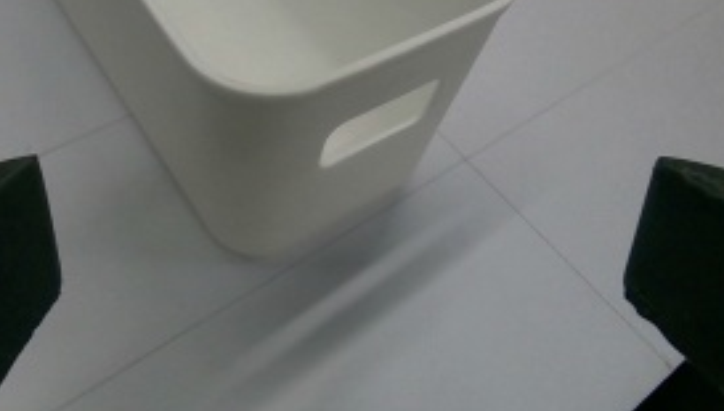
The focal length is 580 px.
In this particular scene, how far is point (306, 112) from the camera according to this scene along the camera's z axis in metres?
0.132

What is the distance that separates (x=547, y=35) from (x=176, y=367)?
9.26 inches

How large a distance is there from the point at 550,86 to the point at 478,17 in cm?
14.4

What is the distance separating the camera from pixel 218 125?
0.448 ft

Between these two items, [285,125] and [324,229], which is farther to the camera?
[324,229]

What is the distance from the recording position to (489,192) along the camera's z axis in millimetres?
240

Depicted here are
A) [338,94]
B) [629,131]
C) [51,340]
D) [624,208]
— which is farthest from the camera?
[629,131]

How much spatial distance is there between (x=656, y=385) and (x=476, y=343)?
0.211 ft

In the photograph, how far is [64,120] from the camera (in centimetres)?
22.3

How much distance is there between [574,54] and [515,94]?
0.045 m

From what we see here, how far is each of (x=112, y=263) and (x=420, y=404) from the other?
0.116m

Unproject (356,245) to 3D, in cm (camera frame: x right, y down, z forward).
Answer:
(-0.3, 1.5, 21.6)

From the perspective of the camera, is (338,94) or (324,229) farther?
(324,229)

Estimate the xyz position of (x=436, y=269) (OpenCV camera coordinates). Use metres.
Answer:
(0.027, 0.024, 0.216)

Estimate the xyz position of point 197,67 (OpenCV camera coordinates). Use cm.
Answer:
(-3.6, -3.0, 12.4)

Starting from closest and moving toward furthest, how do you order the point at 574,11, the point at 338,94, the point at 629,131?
the point at 338,94
the point at 629,131
the point at 574,11

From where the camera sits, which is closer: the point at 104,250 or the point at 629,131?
the point at 104,250

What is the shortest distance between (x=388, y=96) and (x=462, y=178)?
97 millimetres

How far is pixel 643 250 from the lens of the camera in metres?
0.092

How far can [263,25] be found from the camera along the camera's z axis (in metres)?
0.266

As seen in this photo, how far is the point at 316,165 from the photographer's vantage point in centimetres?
16.1

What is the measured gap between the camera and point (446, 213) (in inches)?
9.08

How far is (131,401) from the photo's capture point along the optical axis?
6.76 inches
